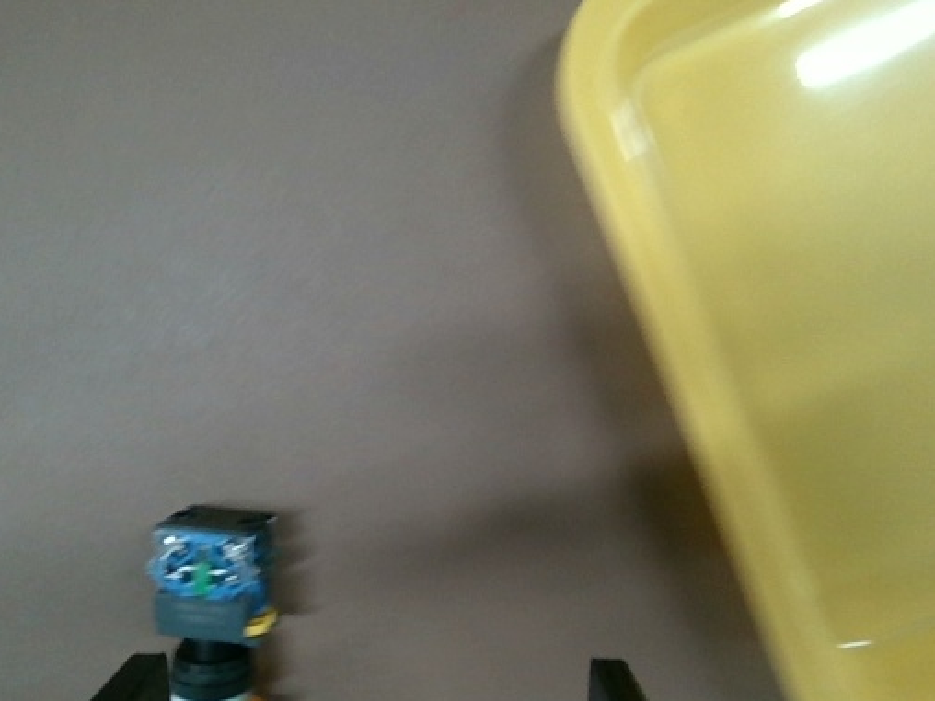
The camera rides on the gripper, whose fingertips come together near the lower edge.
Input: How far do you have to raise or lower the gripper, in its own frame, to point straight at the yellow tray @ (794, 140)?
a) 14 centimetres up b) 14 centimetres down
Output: a
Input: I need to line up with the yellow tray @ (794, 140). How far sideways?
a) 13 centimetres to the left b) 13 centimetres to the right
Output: b
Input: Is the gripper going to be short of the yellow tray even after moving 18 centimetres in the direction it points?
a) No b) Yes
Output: a
